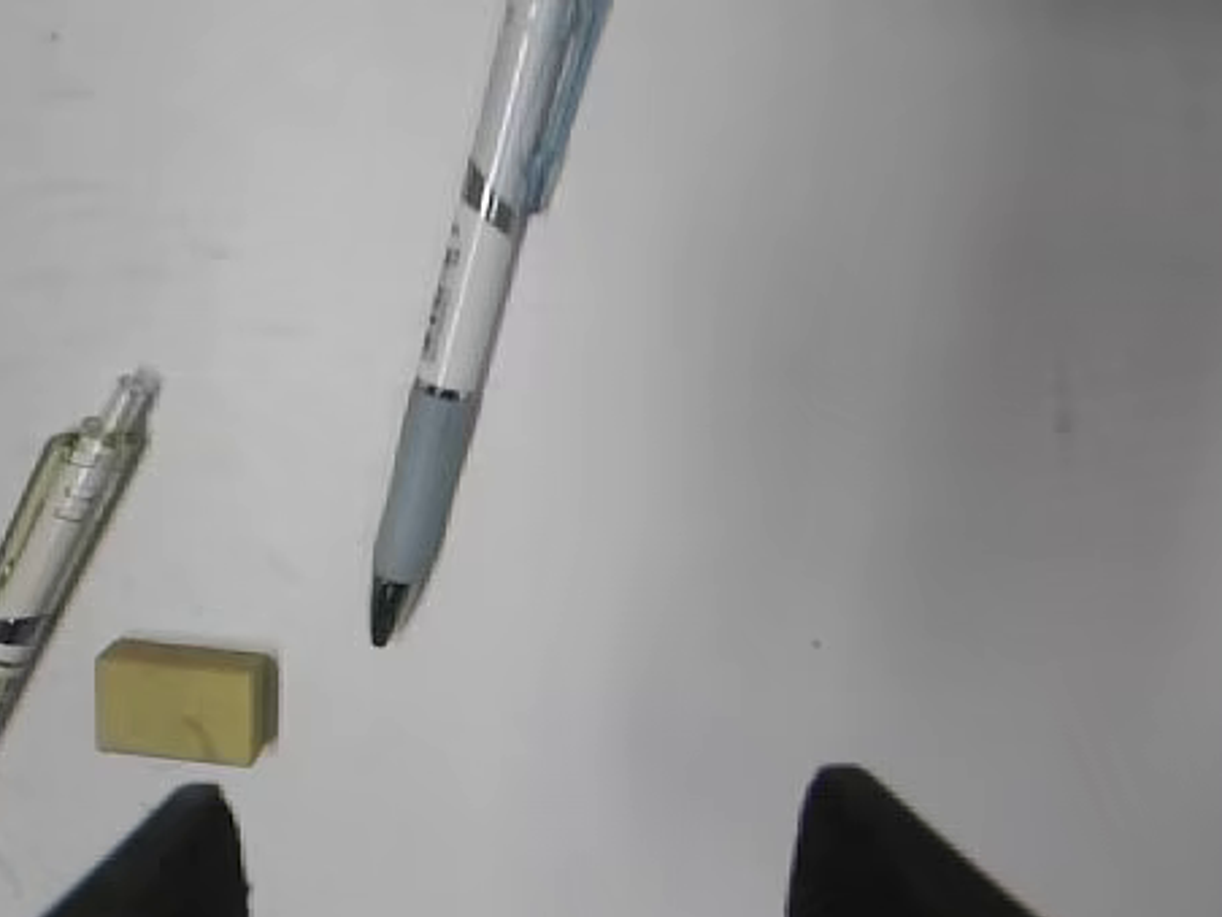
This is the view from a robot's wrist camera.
### Whats the length of the lone eraser
Round it.
That's around 0.04 m.

### What distance is the lone eraser from the camera at? Round it.
Estimated at 0.27 m.

